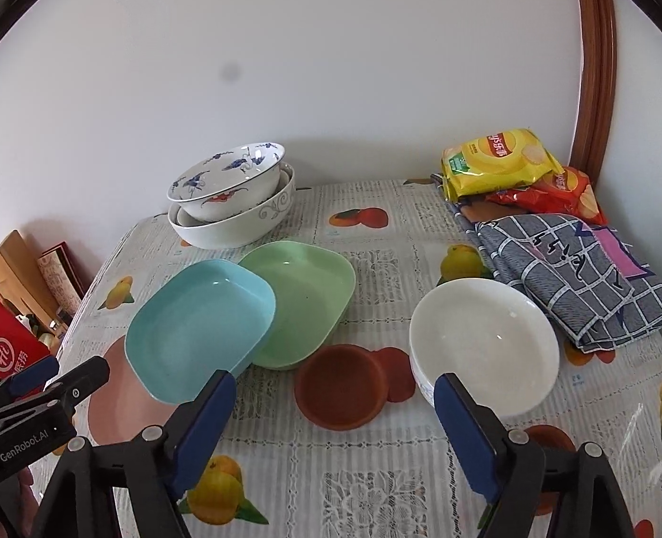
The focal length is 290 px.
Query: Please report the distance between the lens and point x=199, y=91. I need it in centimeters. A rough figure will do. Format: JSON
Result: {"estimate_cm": 40}
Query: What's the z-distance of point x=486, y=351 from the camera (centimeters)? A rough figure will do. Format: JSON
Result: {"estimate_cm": 21}
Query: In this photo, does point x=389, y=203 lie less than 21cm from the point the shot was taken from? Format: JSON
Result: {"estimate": false}
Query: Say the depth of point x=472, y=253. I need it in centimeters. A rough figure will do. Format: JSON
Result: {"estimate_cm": 32}
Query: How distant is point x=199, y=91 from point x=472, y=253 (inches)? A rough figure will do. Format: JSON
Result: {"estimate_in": 19}
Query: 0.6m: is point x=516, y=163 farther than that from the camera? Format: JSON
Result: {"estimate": false}
